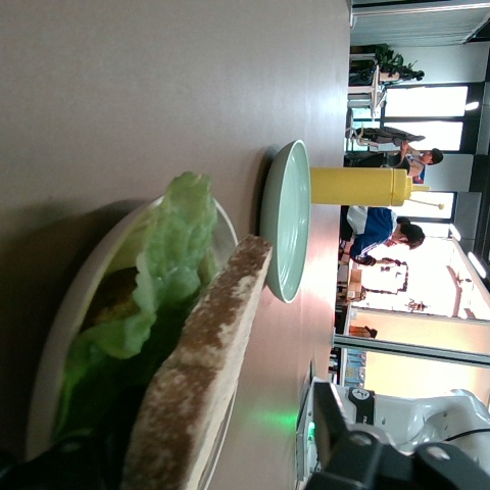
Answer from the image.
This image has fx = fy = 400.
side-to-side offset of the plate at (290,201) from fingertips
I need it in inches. That's 2.3in right.
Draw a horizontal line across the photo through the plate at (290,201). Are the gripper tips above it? No.
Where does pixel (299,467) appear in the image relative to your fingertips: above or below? Pixel (299,467) appears below the fingertips in the image.
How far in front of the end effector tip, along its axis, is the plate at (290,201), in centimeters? Roughly 39.9cm ahead of the tips.
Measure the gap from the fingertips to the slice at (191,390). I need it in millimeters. That's about 64mm.
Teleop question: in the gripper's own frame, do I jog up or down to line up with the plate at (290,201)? It's up.
